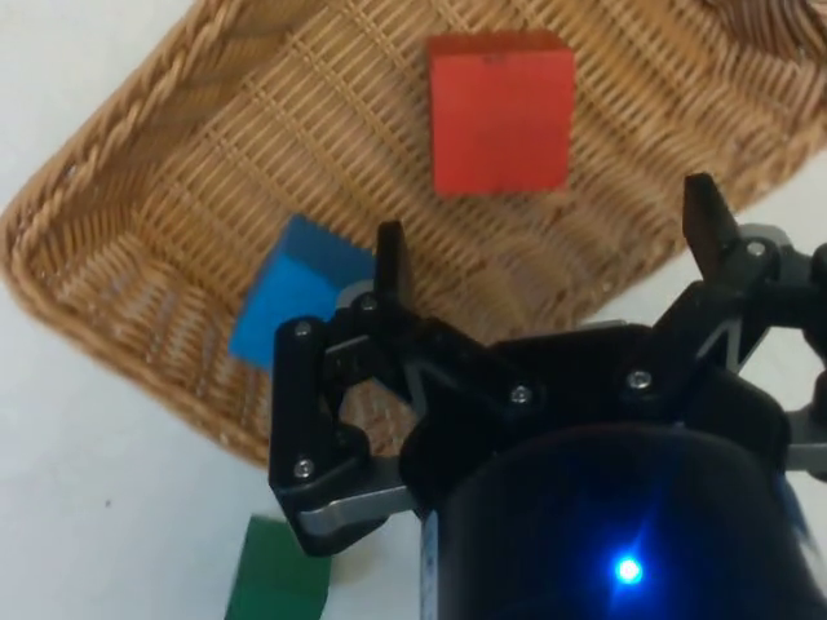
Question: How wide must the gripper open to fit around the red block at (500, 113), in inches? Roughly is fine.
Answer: 2

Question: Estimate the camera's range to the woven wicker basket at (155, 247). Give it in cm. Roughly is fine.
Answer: 35

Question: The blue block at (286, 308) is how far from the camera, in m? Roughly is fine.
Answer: 0.31

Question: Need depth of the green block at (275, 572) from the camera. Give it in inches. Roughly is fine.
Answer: 16

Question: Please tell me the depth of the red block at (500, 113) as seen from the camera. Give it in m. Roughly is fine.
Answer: 0.27

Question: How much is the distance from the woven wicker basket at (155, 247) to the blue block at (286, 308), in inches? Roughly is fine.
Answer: 3

